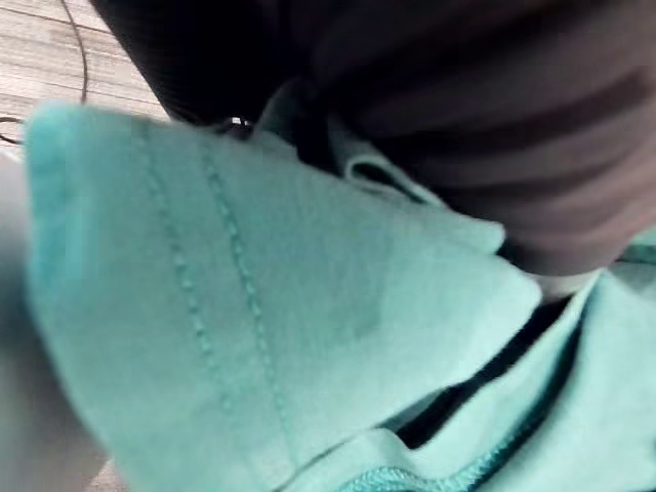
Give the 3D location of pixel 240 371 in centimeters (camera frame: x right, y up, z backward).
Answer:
(-1.4, -1.7, -4.5)

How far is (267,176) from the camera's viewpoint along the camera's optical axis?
0.153ft

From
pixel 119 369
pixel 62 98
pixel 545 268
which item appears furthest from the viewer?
pixel 62 98

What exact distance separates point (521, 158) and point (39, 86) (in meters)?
0.714

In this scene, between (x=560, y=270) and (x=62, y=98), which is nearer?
(x=560, y=270)

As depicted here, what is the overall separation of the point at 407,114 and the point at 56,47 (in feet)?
2.368

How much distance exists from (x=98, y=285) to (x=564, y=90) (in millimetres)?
64

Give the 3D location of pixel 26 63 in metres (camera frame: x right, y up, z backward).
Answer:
(-0.493, 0.305, -0.484)

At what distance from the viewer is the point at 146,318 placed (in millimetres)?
41

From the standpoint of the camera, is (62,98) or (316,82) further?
(62,98)

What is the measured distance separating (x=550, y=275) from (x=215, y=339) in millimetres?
69

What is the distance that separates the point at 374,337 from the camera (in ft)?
0.170

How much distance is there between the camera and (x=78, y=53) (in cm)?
51.1

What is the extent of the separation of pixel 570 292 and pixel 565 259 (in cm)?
1.3

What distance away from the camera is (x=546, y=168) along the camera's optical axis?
4.8 cm

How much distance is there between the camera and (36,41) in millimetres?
491

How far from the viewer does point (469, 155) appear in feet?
0.165

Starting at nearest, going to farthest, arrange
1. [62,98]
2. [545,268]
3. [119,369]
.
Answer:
[119,369], [545,268], [62,98]

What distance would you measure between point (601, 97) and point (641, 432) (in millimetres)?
94

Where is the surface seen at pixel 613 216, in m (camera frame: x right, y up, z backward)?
(0.051, 0.007, -0.057)

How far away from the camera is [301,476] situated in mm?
55

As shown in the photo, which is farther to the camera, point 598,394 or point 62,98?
point 62,98

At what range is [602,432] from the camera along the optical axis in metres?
0.079
